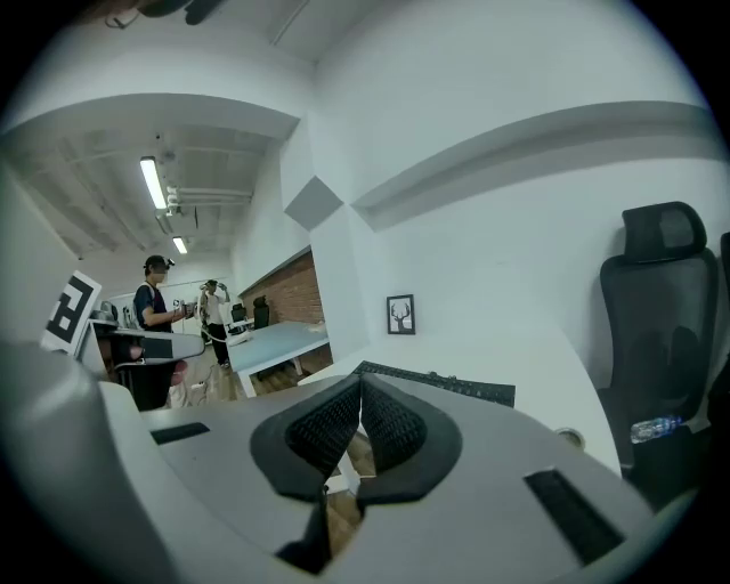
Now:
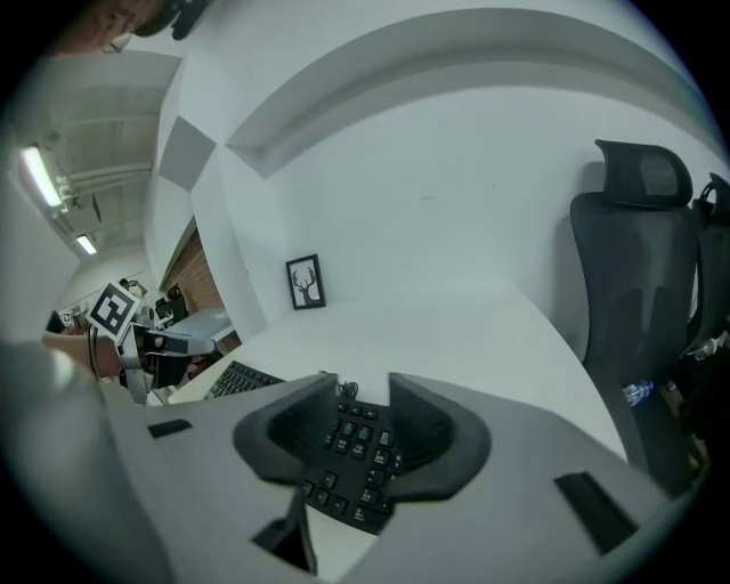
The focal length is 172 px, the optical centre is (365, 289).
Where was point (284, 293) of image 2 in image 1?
[382, 320]
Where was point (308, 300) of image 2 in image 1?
[401, 328]
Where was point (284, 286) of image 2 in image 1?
[383, 315]
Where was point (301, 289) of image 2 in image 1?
[397, 319]
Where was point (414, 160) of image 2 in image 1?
[492, 235]
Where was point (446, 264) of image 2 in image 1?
[511, 310]
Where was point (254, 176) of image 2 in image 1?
[368, 230]
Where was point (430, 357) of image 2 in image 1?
[498, 369]
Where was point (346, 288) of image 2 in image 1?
[433, 322]
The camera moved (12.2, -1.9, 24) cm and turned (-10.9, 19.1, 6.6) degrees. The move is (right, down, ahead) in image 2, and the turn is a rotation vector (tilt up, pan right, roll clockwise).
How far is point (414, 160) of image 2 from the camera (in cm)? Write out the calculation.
In image 1: (492, 235)
Lens distortion: too large to triangulate
Estimated depth ≈ 38.7 cm
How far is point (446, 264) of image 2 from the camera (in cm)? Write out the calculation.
In image 1: (511, 310)
Lens distortion: too large to triangulate
Estimated depth ≈ 45.9 cm
